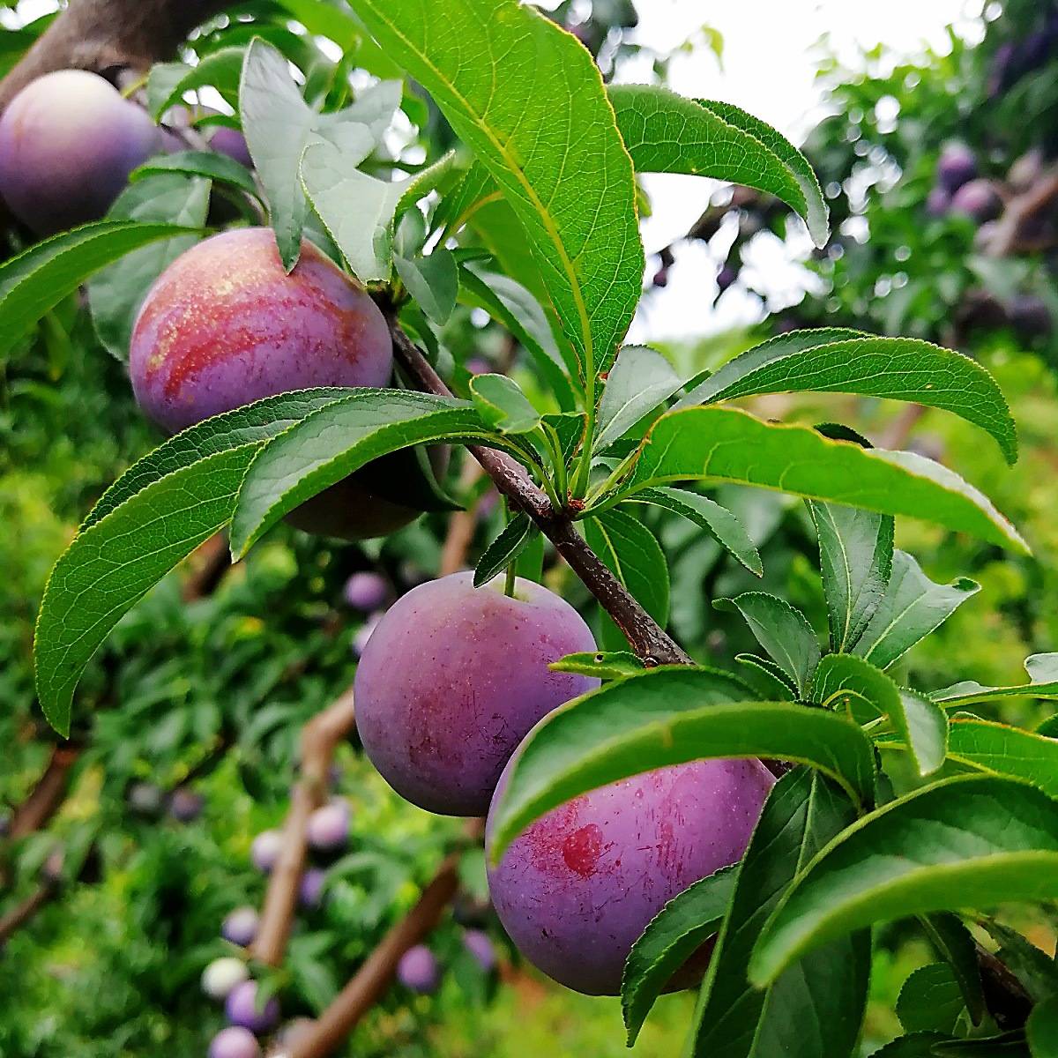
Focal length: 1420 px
Q1. Which object, the red-blushed plum at (621, 864) or the point at (968, 838), has more distance to the camera? Tell me briefly.
A1. The red-blushed plum at (621, 864), it's more distant.

Q2. Which object, the point at (932, 800) or the point at (413, 647), has more distance to the camera? Tell me briefly.
A2. The point at (413, 647), it's more distant.

Q3. Give me the depth of the green leaf at (811, 471). Tell me briefly.
A3. Close to 0.245 meters.

Q4. how far is the red-blushed plum at (621, 864) from the green leaf at (811, 471) in real life
Tell me briefly.
A4. It comes to 0.091 meters.

Q5. The point at (968, 838) and the point at (932, 800): distance? Tell me briefly.
A5. Estimated: 0.009 meters.

Q6. Say whether the point at (539, 137) is located less than 0.1 meters from the camera that shot this.
A6. no

Q7. I want to know how far the point at (539, 137) is from the point at (413, 647). Tell me briefly.
A7. It's about 0.117 meters.

